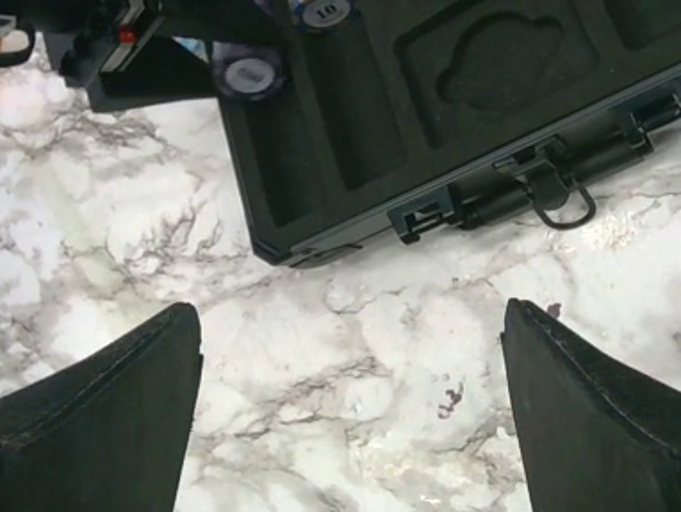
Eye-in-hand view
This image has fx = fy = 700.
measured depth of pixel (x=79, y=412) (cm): 9.2
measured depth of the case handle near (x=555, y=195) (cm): 34.3
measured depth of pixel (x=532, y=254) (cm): 39.0
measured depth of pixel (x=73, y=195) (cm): 58.9
